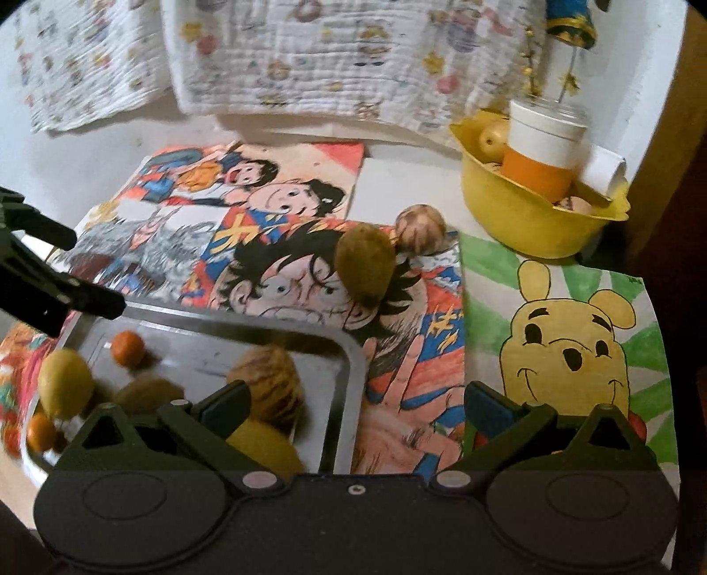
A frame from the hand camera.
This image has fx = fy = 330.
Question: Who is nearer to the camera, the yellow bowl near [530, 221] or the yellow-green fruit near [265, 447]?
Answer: the yellow-green fruit

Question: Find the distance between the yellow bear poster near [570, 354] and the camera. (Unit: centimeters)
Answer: Somewhere near 25.7 centimeters.

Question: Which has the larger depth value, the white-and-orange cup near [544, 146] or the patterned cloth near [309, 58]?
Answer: The patterned cloth is further.

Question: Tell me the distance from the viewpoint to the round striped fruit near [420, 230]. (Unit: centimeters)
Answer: The camera is 30.0 centimeters from the round striped fruit near [420, 230].

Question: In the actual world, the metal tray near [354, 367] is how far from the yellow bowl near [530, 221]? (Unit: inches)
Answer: approx 8.1 inches

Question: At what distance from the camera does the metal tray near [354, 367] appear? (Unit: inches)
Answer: Looks like 9.4 inches.

